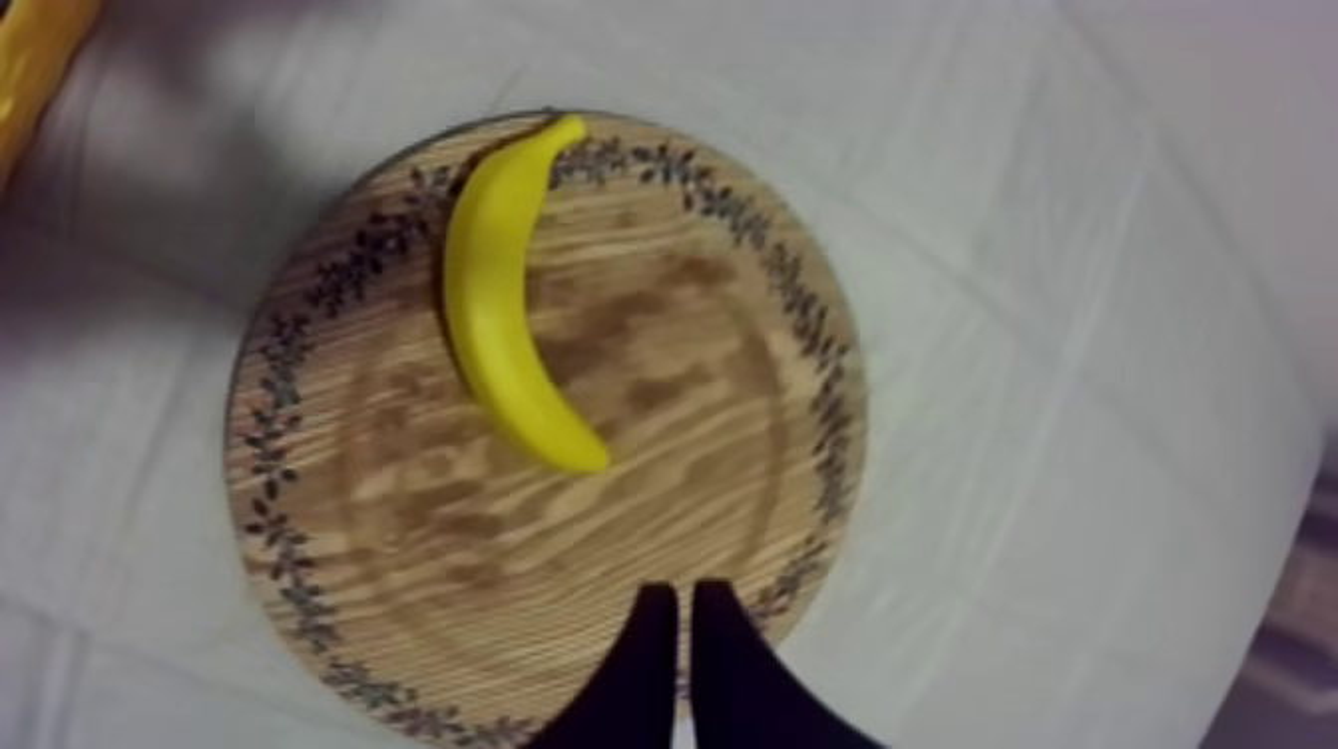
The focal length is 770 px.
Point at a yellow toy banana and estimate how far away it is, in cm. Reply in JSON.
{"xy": [504, 194], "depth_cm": 30.4}
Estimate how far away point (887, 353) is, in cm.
42.6
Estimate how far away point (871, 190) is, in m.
0.41
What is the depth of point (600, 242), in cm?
34.5
